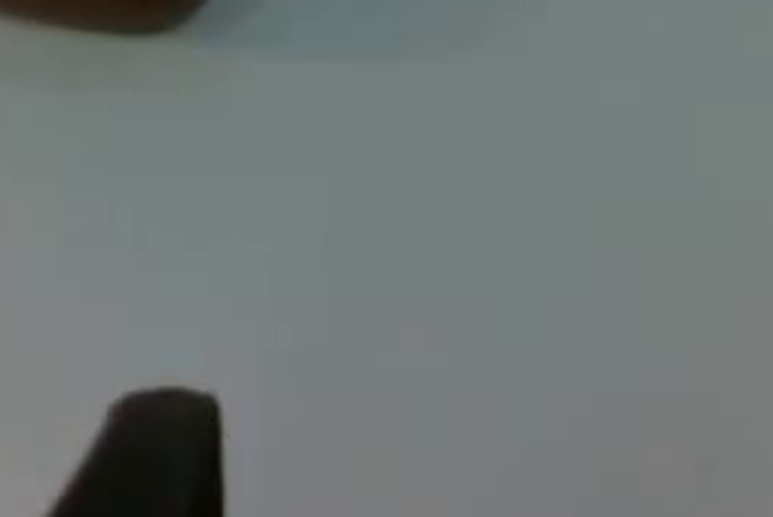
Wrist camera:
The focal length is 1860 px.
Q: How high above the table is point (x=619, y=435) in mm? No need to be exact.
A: It's 0 mm up.
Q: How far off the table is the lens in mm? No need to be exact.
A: The camera is at 388 mm.
